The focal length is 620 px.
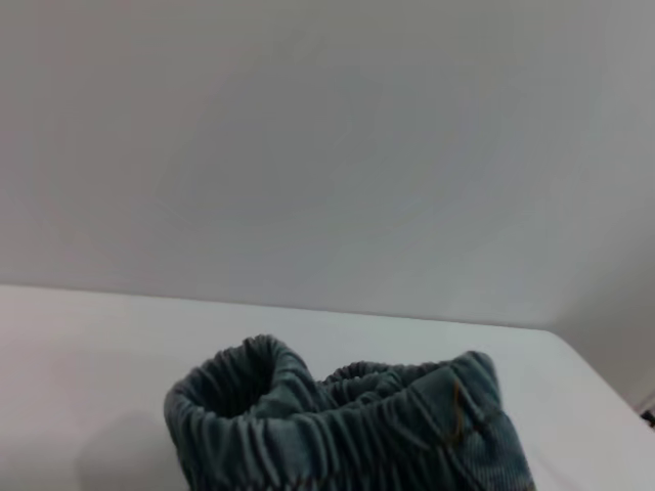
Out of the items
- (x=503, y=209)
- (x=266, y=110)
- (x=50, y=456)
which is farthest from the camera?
(x=503, y=209)

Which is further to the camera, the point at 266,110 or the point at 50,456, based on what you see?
the point at 266,110

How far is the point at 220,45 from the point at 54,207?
0.106 m

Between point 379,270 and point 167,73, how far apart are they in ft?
0.722

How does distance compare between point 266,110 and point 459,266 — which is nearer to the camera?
point 266,110

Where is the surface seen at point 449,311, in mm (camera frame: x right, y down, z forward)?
(108, 53, 521)

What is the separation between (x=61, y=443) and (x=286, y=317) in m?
0.179

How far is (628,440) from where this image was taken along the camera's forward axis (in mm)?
531

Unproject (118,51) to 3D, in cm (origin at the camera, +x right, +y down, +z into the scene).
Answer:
(-8.1, -7.9, 25.2)

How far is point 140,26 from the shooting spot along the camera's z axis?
0.817ft

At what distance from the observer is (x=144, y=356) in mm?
310

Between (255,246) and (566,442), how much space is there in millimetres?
285

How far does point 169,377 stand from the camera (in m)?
0.307

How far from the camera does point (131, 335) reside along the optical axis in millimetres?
317

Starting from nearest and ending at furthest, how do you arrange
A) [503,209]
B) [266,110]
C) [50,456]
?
[50,456], [266,110], [503,209]

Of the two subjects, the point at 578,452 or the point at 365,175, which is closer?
the point at 365,175

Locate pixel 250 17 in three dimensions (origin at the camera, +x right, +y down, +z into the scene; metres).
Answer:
(-0.030, -0.098, 0.267)

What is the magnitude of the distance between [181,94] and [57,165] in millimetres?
62

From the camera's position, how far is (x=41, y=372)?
0.268 m

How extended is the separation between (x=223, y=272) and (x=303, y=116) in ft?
0.357

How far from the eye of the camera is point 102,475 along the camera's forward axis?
245 mm

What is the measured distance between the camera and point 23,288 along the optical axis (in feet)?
0.992

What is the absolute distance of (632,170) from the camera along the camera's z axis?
19.38 inches
